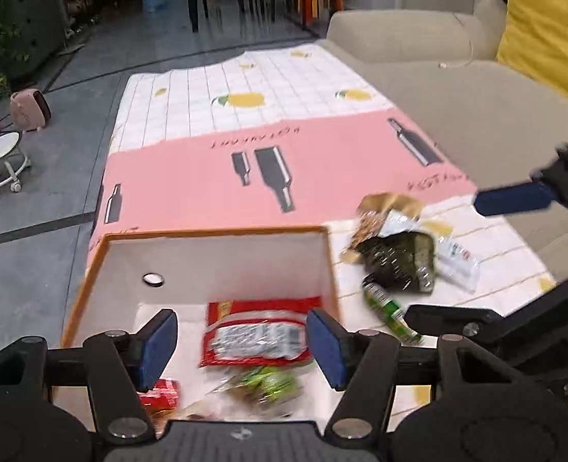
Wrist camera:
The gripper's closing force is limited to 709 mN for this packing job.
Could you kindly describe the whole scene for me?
A covered table with a pink band of bottle prints and a lemon pattern fills much of the view, with an open container and several small packages on it. A beige sofa with a yellow cushion stands to the right, and a grey floor is visible to the left. Dark gripper parts with blue pads appear in the foreground.
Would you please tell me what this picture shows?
A gripper is positioned over an open box holding a few wrapped items, with more small packets on the table beside it.
From where the camera sits, does the beige sofa at (470, 104) lie nearer than the small green tube at (388, 307)? Answer yes or no.
No.
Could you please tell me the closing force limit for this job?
709 mN
what depth is the white sachet at (457, 260) at
Give it in mm. Leave out the unit.
449
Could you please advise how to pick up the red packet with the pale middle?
Grip it gently by its edges.
